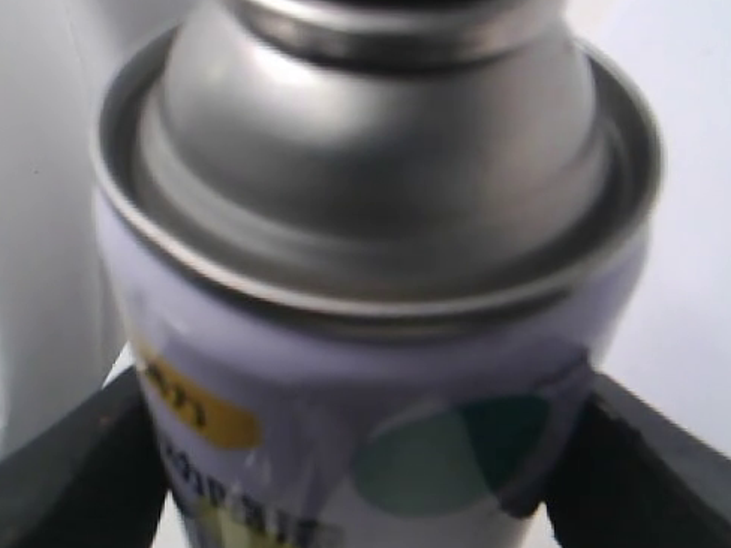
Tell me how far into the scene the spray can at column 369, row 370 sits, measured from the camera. About 0.081 meters
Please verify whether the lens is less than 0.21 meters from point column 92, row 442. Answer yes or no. Yes
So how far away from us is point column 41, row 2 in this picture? About 0.659 meters
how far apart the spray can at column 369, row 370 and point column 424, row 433 About 0.010 meters
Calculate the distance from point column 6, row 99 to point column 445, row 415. About 0.745 meters
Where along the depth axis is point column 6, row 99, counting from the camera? About 0.711 meters
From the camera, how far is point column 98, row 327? About 0.946 meters
